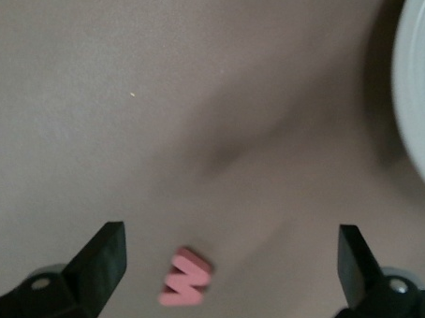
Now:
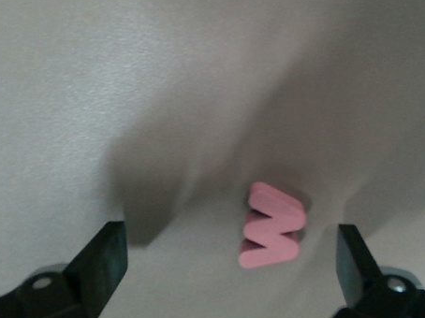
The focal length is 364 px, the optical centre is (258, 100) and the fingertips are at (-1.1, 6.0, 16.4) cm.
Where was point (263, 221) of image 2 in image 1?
[180, 276]
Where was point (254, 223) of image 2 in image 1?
[173, 276]
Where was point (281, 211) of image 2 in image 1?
[193, 271]
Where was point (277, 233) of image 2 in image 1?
[189, 285]
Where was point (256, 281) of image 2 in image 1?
[170, 315]
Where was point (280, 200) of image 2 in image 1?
[194, 264]
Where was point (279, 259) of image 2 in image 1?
[188, 303]
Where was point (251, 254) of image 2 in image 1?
[168, 297]
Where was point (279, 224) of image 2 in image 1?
[191, 279]
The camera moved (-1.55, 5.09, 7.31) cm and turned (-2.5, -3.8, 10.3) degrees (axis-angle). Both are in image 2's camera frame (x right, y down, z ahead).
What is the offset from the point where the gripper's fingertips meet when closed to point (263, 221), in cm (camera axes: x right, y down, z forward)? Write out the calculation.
Same point in image 1: (180, 276)
Lens distortion: small
Corrected for the turn = (180, 276) rotated by (2.5, 3.8, -10.3) degrees = (236, 264)
Disparity in y = 264 - 221 = 43 px
Pixels from centre = 264 - 100 = 164 px
Depth = (focal length × move down - pixels from centre × move ahead) / disparity = (364 × 5.09 - 164 × 7.31) / 43 = (1852.76 - 1198.84) / 43 = 653.92 / 43 = 15.2 cm
Right of the camera = (x - centre x) × depth / focal length = (263 - 258) × 15.2 / 364 = 0.2 cm
Down from the camera = (y - centre y) × depth / focal length = (221 - 100) × 15.2 / 364 = 5.1 cm
From the fingertips = (right, down, depth) - fingertips = (0.2, 5.1, 15.2) - (-1.1, 6.0, 16.4) = (1.3, -0.9, -1.2) cm
Between the fingers? maybe
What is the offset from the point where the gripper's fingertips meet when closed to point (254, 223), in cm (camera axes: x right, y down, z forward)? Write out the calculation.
Same point in image 1: (173, 276)
Lens distortion: small
Corrected for the turn = (173, 276) rotated by (2.5, 3.8, -10.3) degrees = (230, 265)
Disparity in y = 265 - 223 = 42 px
Pixels from centre = 265 - 100 = 165 px
Depth = (focal length × move down - pixels from centre × move ahead) / disparity = (364 × 5.09 - 165 × 7.31) / 42 = (1852.76 - 1206.15) / 42 = 646.61 / 42 = 15.4 cm
Right of the camera = (x - centre x) × depth / focal length = (254 - 258) × 15.4 / 364 = -0.2 cm
Down from the camera = (y - centre y) × depth / focal length = (223 - 100) × 15.4 / 364 = 5.2 cm
From the fingertips = (right, down, depth) - fingertips = (-0.2, 5.2, 15.4) - (-1.1, 6.0, 16.4) = (0.9, -0.8, -1.0) cm
Between the fingers? yes
